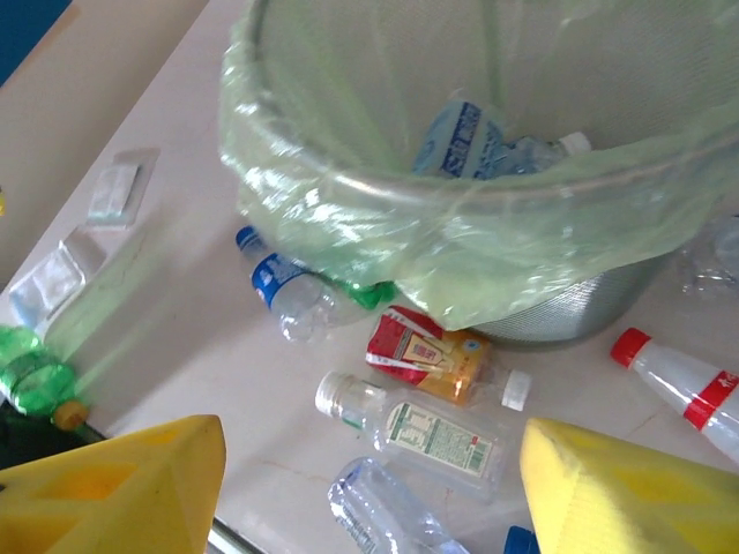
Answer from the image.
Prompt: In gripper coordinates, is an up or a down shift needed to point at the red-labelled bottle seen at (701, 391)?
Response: Down.

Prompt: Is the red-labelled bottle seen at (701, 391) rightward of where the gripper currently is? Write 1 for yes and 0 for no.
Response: 1

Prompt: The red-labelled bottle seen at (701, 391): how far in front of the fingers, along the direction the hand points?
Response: 17.4 cm.

